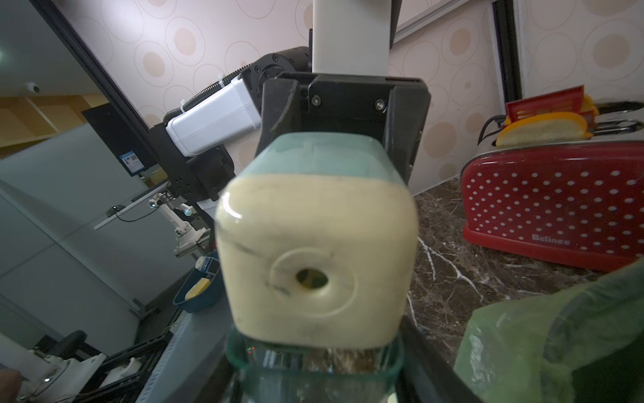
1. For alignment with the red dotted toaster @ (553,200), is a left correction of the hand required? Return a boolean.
false
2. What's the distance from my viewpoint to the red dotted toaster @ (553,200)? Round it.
roughly 0.33 m
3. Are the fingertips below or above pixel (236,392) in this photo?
above
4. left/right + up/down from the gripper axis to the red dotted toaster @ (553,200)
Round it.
0.34 m right and 0.06 m down
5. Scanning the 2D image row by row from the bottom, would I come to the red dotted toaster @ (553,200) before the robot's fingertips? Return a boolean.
false
